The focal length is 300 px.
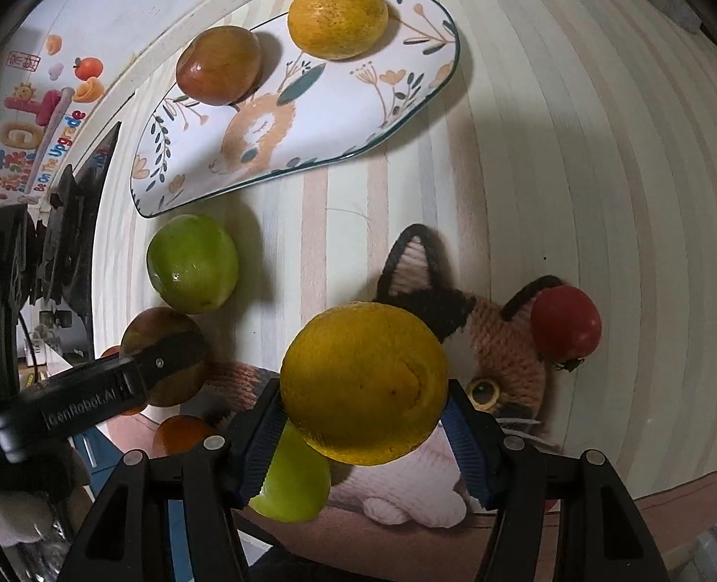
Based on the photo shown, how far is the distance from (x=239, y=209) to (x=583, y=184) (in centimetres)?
20.2

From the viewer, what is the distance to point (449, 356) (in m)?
0.13

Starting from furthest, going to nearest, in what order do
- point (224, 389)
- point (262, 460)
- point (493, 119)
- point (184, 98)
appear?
point (184, 98) → point (224, 389) → point (493, 119) → point (262, 460)

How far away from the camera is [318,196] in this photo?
159 mm

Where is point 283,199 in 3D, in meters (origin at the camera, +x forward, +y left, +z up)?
(0.167, 0.044, 0.055)

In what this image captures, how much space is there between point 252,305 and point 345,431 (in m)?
0.11

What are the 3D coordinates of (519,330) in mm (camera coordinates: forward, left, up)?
(120, -73, -17)

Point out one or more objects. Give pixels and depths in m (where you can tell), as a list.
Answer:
- green apple (191, 263): 0.135 m
- small yellow orange (338, 17)
- small green fruit (293, 481): 0.114 m
- black stove (67, 231)
- red apple (219, 63)
- striped tabletop (580, 149): 0.108 m

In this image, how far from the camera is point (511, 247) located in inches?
4.81

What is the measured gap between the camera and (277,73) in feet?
0.56

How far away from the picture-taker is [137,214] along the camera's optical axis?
0.787ft

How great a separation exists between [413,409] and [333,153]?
0.11m

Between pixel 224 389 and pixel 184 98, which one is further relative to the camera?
pixel 184 98

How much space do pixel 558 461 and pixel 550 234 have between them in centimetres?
9.8

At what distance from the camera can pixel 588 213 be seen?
4.23 inches

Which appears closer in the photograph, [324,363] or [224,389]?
[324,363]

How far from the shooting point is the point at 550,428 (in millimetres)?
110

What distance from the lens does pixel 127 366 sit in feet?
0.30
